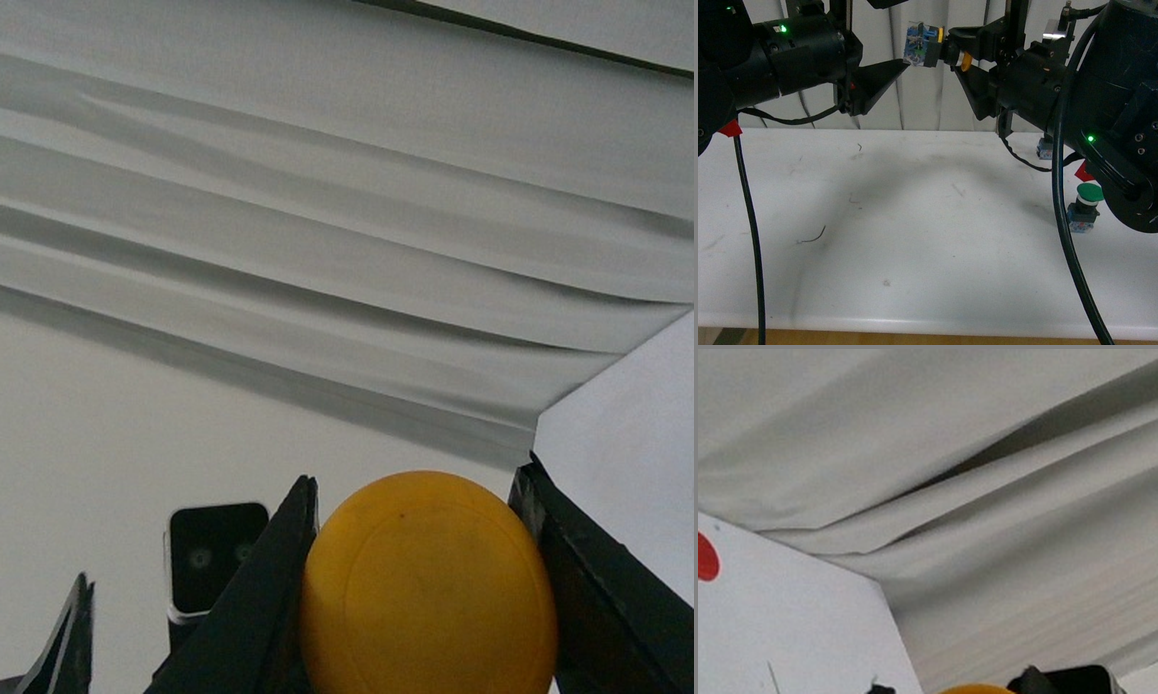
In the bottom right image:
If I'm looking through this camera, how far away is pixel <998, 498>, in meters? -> ~0.792 m
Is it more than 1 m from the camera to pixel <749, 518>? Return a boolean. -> False
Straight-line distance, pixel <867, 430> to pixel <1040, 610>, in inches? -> ~22.5 in
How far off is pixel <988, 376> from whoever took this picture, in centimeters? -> ~54.9 cm
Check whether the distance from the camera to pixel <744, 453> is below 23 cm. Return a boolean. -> False
